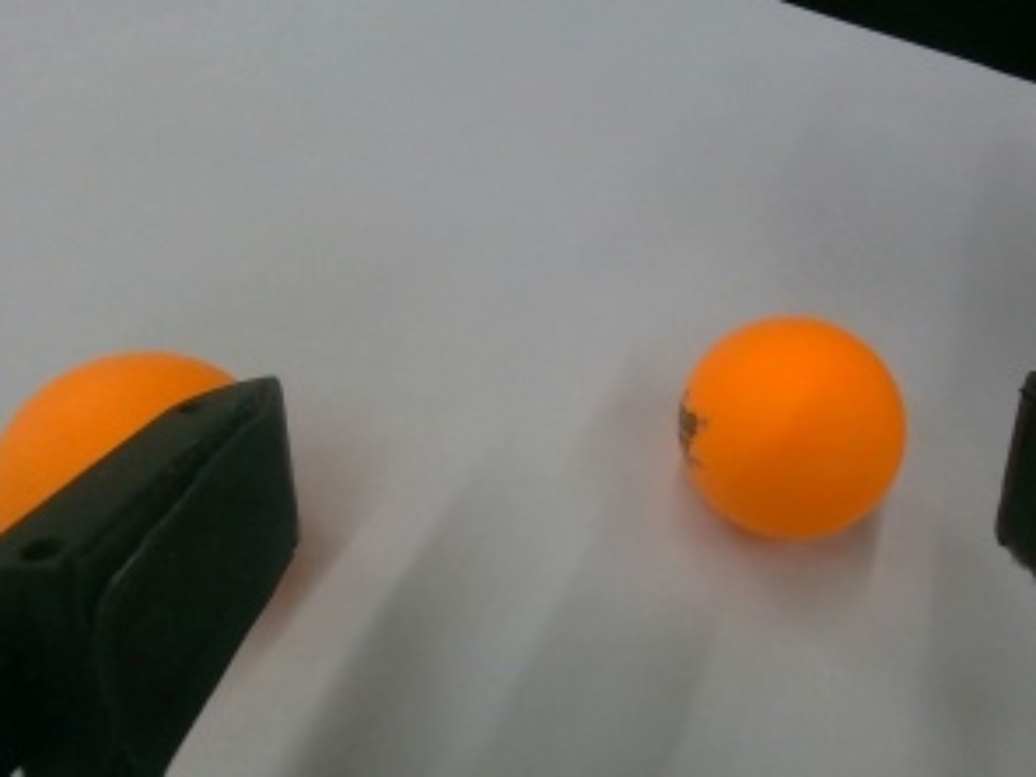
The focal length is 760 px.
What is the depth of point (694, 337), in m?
0.182
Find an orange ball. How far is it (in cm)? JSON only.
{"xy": [796, 407], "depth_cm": 12.3}
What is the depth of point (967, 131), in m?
0.266
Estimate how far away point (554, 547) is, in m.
0.141
